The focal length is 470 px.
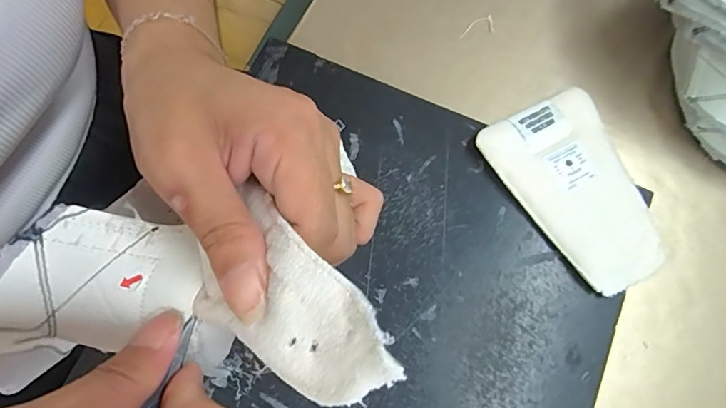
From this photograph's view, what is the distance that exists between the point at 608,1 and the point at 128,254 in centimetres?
42.1

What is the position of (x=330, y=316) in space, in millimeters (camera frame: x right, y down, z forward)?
(-9, 32, 131)

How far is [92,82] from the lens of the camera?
12.87 inches

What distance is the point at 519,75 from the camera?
376 mm

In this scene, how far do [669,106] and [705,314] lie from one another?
0.160 meters

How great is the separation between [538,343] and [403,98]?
19.2cm

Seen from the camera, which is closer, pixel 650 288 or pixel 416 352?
pixel 416 352

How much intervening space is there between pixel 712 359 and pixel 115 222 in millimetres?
377

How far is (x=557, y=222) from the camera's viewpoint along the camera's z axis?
310mm

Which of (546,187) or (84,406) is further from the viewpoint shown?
(546,187)

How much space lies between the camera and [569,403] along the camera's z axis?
0.942ft

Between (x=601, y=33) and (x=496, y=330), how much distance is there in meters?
0.274

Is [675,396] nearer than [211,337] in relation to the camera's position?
No

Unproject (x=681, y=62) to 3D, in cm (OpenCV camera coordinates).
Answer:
(23.1, -10.3, 33.8)

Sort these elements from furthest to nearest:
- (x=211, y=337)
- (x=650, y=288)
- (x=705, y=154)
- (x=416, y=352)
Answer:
(x=705, y=154)
(x=650, y=288)
(x=416, y=352)
(x=211, y=337)

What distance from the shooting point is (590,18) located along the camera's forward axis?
0.402 metres

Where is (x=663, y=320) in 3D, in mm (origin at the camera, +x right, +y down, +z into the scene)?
(209, 81, 324)

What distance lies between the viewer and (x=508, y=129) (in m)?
0.326

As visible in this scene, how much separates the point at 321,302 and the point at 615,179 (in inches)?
10.47

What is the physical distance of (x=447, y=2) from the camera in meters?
0.399

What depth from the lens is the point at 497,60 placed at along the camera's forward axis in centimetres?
38.3

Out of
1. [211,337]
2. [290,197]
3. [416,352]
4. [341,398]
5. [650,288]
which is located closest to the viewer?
[341,398]

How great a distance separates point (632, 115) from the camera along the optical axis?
14.49 inches
